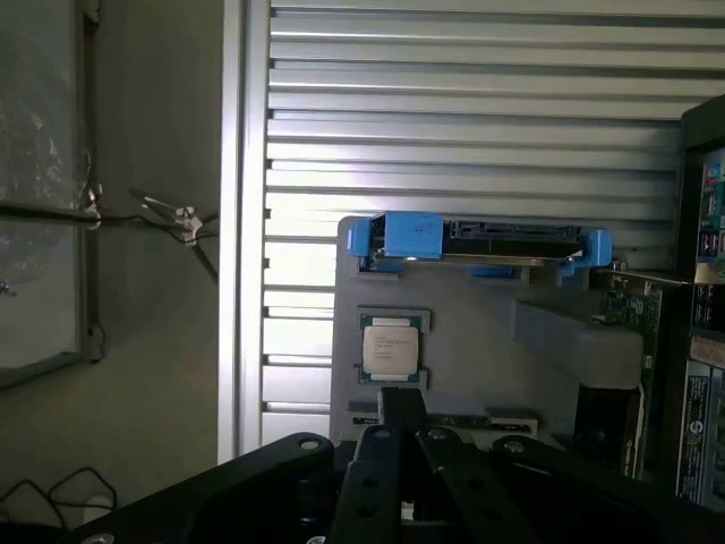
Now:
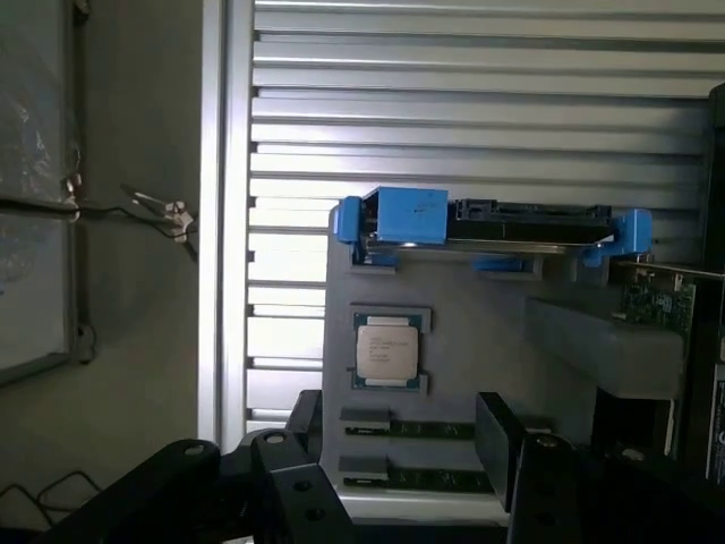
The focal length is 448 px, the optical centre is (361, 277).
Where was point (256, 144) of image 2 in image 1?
[271, 161]
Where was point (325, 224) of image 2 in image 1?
[335, 234]
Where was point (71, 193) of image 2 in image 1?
[93, 201]
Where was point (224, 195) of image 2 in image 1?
[242, 207]
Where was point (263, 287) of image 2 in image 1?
[277, 291]
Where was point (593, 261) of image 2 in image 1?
[567, 271]
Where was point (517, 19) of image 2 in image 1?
[508, 48]
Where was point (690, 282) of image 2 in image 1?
[658, 288]
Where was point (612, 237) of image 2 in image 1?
[581, 252]
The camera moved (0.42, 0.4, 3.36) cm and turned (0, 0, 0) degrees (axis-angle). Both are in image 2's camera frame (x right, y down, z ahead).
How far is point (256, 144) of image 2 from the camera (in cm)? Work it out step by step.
Same point in image 1: (271, 161)
Lens distortion: small
Corrected for the turn = (271, 161) rotated by (0, 0, 0) degrees = (271, 161)
Disparity in y = 161 − 144 = 17 px
Pixels from centre = 161 − 277 = -116 px
Depth = (focal length × move down − pixels from centre × move ahead) ÷ disparity = (448 × 0.4 − (-116) × 3.36) ÷ 17 = (179.2 − (-389.76)) ÷ 17 = 568.96 ÷ 17 = 33.5 cm
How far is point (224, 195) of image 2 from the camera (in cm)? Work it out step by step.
Same point in image 1: (242, 207)
Lens distortion: small
Corrected for the turn = (242, 207) rotated by (0, 0, 0) degrees = (242, 207)
Disparity in x = 242 − 224 = 18 px
Pixels from centre = 242 − 361 = -119 px
Depth = (focal length × move right − pixels from centre × move ahead) ÷ disparity = (448 × 0.42 − (-119) × 3.36) ÷ 18 = (188.16 − (-399.84)) ÷ 18 = 588 ÷ 18 = 32.7 cm
